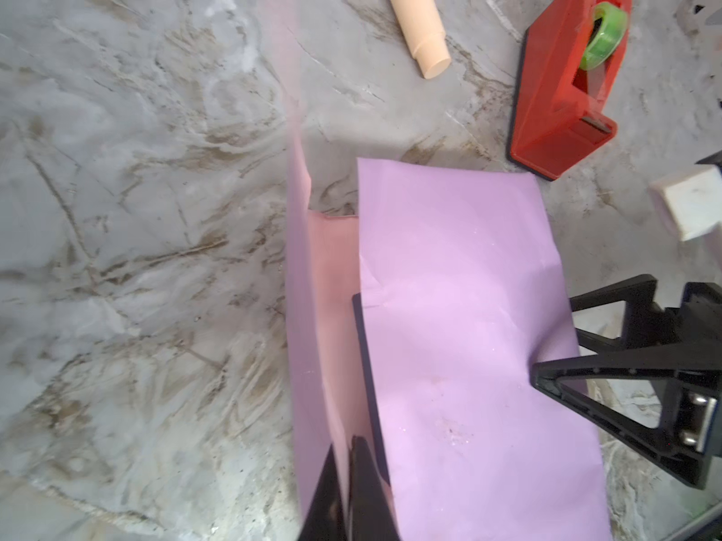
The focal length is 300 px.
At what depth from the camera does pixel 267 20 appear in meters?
0.253

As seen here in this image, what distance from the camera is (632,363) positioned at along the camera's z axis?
15.3 centimetres

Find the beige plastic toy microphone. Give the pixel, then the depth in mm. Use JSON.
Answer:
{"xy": [422, 42], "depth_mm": 273}

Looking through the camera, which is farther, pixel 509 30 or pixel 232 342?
pixel 509 30

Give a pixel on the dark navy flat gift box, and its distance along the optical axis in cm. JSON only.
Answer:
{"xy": [366, 370], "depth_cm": 15.5}

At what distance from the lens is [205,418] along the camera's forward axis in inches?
7.58

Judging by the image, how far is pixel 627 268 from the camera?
0.341 meters

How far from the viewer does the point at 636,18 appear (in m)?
0.417

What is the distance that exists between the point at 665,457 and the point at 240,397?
0.239 m

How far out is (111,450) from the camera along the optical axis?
174 millimetres

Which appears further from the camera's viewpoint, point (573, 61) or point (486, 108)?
point (486, 108)

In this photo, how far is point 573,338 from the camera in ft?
0.658

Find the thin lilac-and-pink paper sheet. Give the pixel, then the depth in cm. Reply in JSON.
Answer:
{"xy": [465, 328], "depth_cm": 17.5}

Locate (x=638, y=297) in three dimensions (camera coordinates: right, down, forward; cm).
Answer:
(19.8, 1.8, 22.2)

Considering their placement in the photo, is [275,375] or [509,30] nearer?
[275,375]

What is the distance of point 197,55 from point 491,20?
0.294 metres

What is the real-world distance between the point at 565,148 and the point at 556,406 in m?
0.212

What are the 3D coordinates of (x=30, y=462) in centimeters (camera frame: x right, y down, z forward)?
(-19.0, 10.2, 16.2)

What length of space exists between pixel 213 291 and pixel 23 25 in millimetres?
199

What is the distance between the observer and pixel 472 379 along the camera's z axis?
17.4 centimetres
